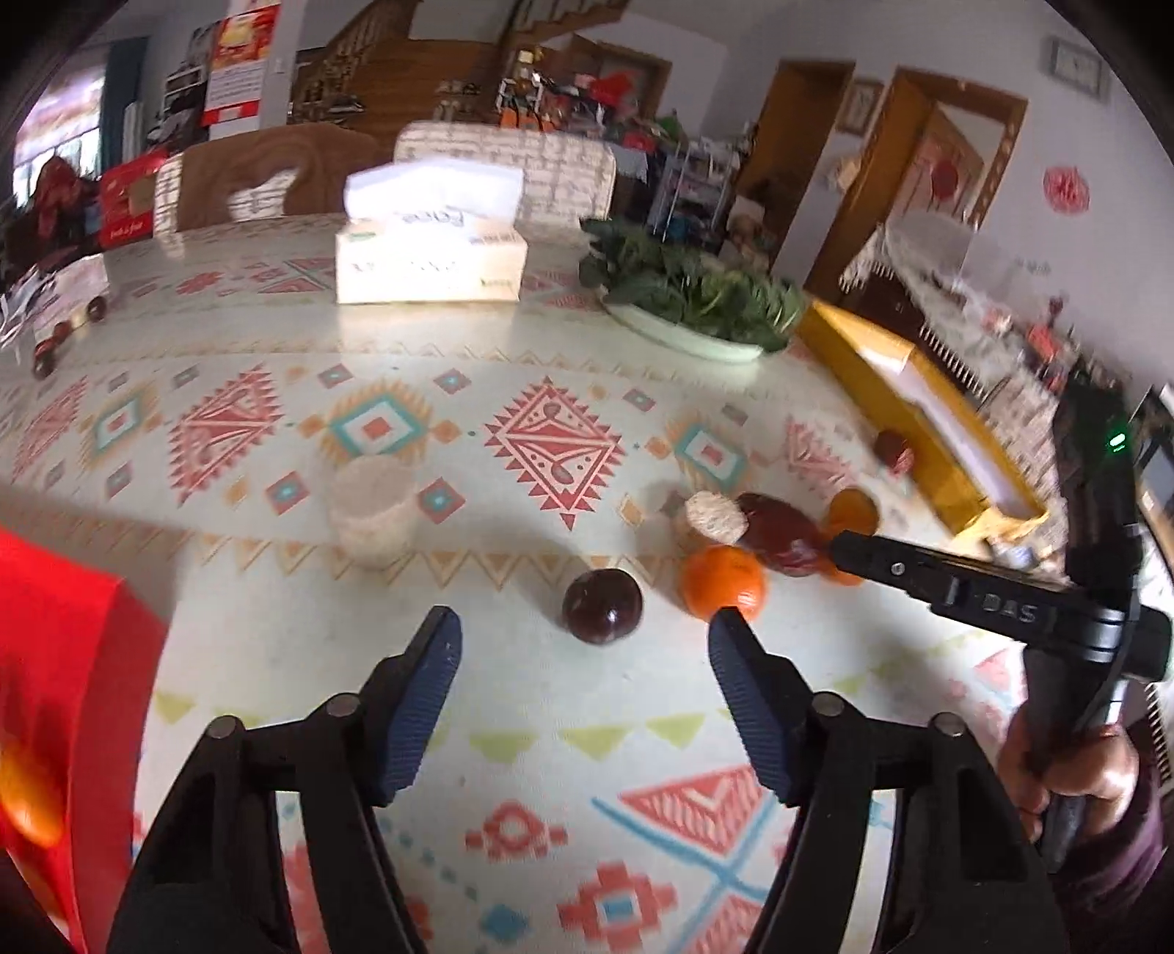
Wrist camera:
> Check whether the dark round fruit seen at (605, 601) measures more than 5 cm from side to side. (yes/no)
No.
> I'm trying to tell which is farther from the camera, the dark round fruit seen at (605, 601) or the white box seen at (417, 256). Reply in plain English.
Between the dark round fruit seen at (605, 601) and the white box seen at (417, 256), the one lying at greater depth is the white box.
